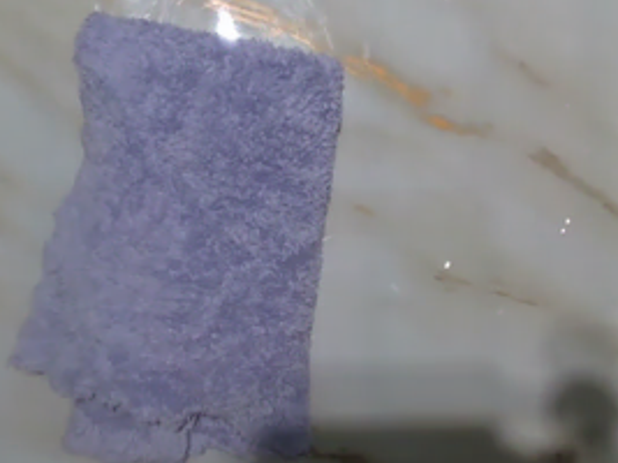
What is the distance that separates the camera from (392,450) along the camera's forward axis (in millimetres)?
428

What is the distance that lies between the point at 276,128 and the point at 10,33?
120mm

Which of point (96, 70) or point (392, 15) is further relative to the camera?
point (392, 15)

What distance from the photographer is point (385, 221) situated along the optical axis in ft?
1.41

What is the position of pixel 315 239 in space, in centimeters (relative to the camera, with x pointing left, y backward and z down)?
(-0.3, -40.4, 0.3)

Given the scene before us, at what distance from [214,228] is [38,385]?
0.10 m

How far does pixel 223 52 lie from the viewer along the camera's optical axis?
386 millimetres

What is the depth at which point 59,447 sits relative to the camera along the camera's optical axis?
0.42m

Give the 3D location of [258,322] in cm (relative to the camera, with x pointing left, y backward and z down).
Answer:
(2.0, -40.2, 3.5)

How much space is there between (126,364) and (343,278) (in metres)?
0.10

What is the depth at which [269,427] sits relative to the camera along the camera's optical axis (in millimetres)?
416

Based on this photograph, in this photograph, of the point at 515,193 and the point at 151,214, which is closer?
the point at 151,214

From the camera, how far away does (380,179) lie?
0.43 m

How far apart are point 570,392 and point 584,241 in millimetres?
61

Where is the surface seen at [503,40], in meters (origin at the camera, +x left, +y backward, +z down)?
(-0.078, -0.431, -0.077)

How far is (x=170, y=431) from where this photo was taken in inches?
16.52

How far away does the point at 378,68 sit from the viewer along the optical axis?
0.43m

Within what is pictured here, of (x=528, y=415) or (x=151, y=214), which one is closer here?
(x=151, y=214)

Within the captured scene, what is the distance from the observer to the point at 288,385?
41.2 centimetres

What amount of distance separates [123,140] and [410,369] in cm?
14.8

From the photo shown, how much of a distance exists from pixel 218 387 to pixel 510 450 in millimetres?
123
